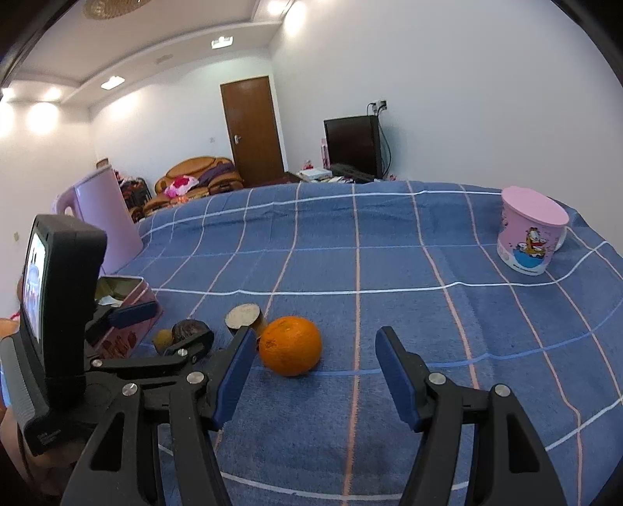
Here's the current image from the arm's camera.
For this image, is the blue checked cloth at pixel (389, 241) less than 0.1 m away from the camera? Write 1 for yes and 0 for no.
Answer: 0
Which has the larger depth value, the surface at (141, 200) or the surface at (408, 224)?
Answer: The surface at (141, 200)
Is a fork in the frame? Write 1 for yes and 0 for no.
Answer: 0
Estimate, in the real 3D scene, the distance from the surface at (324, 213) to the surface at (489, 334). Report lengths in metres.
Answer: 0.267 m
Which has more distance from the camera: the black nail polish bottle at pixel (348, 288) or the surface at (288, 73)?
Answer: I can't spot any black nail polish bottle.
